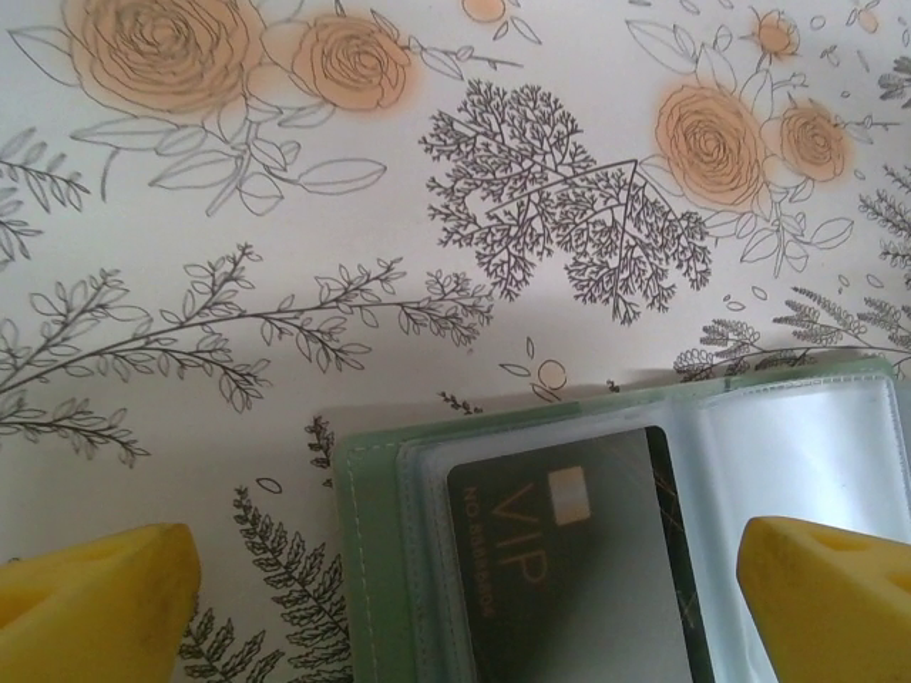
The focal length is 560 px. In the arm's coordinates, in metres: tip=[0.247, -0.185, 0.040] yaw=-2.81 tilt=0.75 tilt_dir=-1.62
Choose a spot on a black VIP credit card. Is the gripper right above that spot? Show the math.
Black VIP credit card: pixel (577, 572)
Going straight down, the gripper lands at: (448, 537)
Error right in the image ≈ 0.028 m
Error up in the image ≈ -0.008 m
Image right, in the arm's axes = (cos(yaw), sin(yaw)) = (cos(-2.81), sin(-2.81)) = (-0.946, -0.326)
Image up, in the arm's axes = (-sin(yaw), cos(yaw)) = (0.326, -0.946)
Move = error right × image right + error up × image up = 0.028 × (-0.946, -0.326) + (-0.008) × (0.326, -0.946) = (-0.029, -0.002) m
New position = tip + move = (0.247, -0.185) + (-0.029, -0.002) = (0.218, -0.187) m
Length of the move = √((-0.029)² + (-0.002)²) = 0.029 m
Lined up (within 0.02 m)? 0.029 ≥ 0.02, so no
